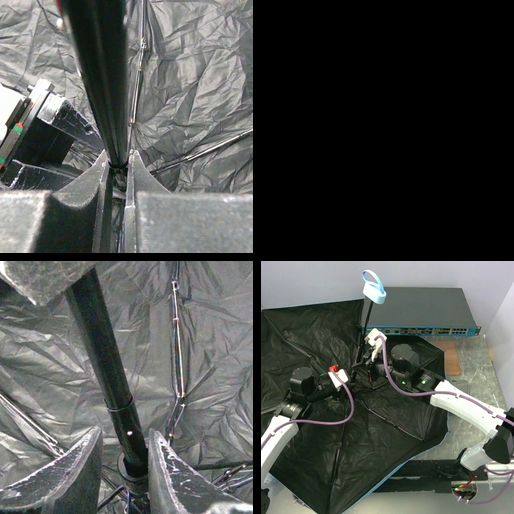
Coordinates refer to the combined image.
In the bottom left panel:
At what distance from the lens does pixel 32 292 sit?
5.9 centimetres

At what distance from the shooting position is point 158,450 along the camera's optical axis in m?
0.11

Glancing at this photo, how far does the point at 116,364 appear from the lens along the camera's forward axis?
3.71 inches

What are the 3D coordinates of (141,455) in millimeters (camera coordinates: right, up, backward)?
(6, -26, -120)

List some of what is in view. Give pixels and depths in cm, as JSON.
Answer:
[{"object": "shaft", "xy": [102, 341], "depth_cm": 8.7}]

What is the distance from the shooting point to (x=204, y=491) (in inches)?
3.07

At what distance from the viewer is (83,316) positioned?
80mm

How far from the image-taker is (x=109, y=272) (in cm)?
32.7

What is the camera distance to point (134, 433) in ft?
0.37

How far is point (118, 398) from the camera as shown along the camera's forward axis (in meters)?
0.10
